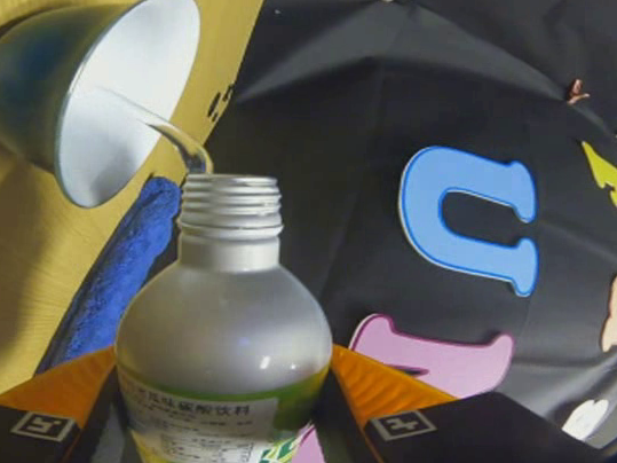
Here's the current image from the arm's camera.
How far does the camera sit from the point at column 291, row 348?
approx. 9.4 cm
Depth to the point at column 323, row 389, please.
approx. 11.6 cm
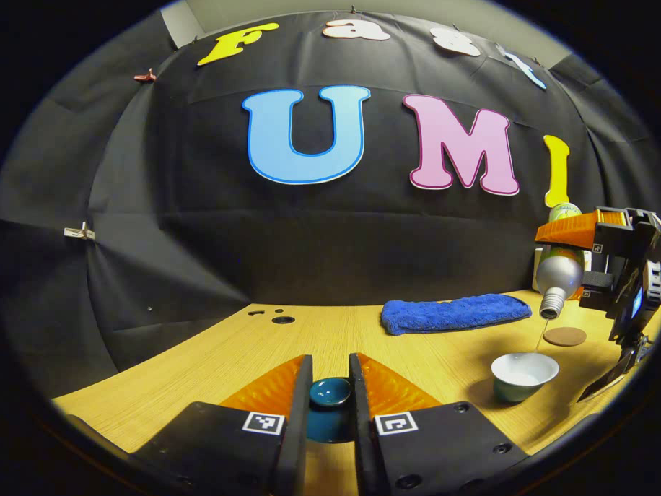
How far does the camera sit from the lid near column 330, row 392?
approx. 10.5 cm
Depth to the table near column 216, row 370, please.
approx. 25.1 cm
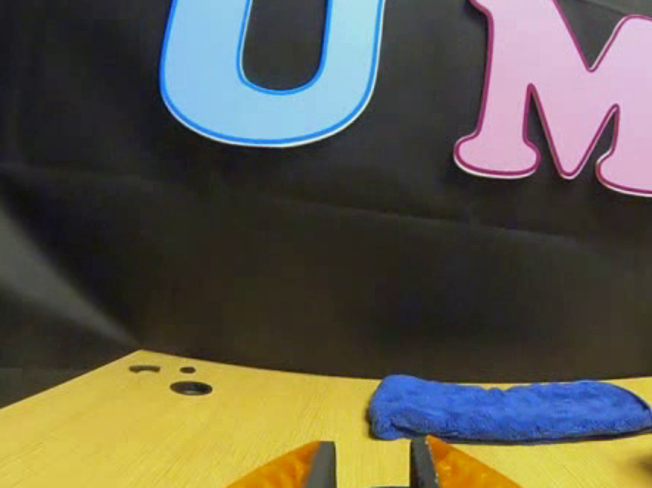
How far does the camera sit from the point at column 602, row 69?
approx. 54.4 cm
Depth to the wooden table near column 50, row 469, please.
approx. 29.2 cm
